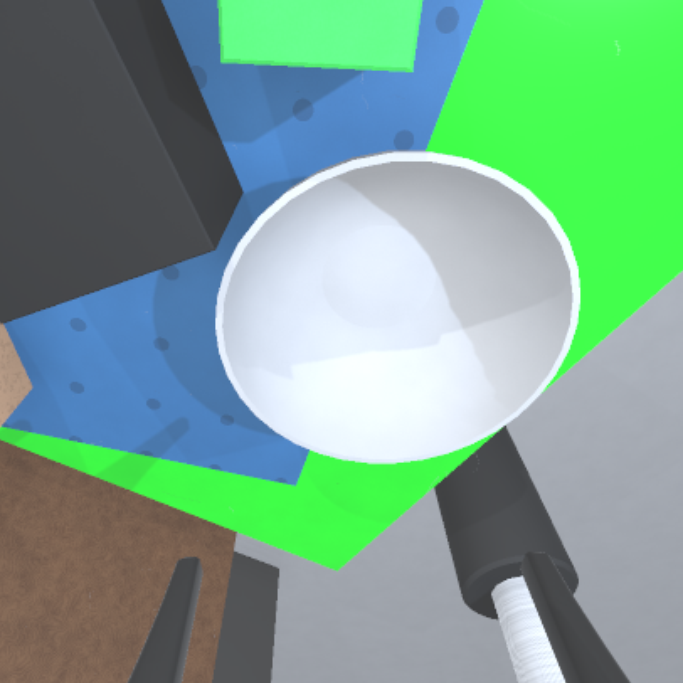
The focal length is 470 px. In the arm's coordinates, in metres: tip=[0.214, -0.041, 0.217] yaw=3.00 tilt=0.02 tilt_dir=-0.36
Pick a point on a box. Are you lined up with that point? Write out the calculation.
Box: pixel (14, 100)
Where the gripper would land: (337, 268)
Offset right in the picture ≈ -0.102 m
Offset up in the picture ≈ 0.089 m
Picture right, in the arm's axes = (cos(yaw), sin(yaw)) = (cos(3.00), sin(3.00)) = (-0.990, 0.141)
Picture up, in the arm's axes = (-sin(yaw), cos(yaw)) = (-0.141, -0.990)
Move = offset right × picture right + offset up × picture up = -0.102 × (-0.990, 0.141) + 0.089 × (-0.141, -0.990) = (0.088, -0.102) m
Goal = tip + move = (0.214, -0.041) + (0.088, -0.102) = (0.302, -0.143) m
Distance to move = √(0.088² + (-0.102)²) = 0.135 m
Lined up (within 0.02 m)? 0.135 ≥ 0.02, so no
